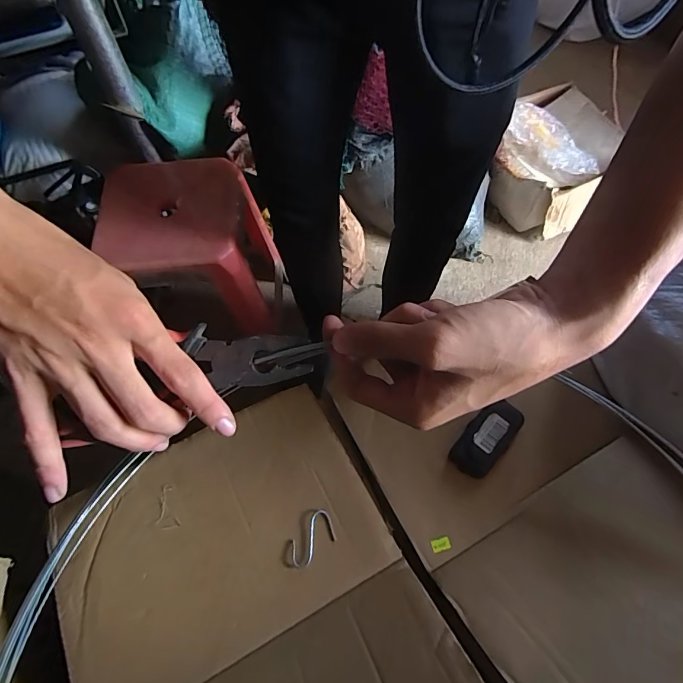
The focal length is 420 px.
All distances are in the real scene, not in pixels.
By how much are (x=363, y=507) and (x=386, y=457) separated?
6.6cm

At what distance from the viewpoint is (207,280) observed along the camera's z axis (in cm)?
76.4

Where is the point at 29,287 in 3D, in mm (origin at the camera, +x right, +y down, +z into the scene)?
(-158, -27, 213)

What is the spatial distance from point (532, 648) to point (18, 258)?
487 millimetres

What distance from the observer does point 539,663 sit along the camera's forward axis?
364 millimetres

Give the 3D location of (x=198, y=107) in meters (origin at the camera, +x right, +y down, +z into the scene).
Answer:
(-0.313, -0.513, 0.920)

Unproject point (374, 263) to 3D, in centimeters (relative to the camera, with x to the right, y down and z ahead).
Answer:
(10.0, -23.3, 125.7)

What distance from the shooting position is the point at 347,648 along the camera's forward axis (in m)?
0.428

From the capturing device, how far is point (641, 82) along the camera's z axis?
3.797ft

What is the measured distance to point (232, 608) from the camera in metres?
0.467

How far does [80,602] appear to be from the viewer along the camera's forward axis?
0.477 meters

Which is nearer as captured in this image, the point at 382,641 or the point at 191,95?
the point at 382,641

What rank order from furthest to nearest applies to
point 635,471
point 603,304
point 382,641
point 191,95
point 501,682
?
point 191,95
point 635,471
point 382,641
point 501,682
point 603,304

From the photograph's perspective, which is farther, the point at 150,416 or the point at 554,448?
the point at 554,448

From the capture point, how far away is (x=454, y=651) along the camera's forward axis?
38.9 centimetres

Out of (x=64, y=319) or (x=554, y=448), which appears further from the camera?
(x=554, y=448)

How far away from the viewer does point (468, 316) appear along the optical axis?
8.48 inches

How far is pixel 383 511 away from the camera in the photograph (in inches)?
20.10

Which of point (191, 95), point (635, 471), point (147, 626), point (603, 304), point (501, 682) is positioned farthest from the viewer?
point (191, 95)

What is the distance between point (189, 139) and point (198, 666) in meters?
0.933

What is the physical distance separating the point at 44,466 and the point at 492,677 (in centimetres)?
39.4

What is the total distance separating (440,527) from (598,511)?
7.37 inches

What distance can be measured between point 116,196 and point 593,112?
134.7 centimetres
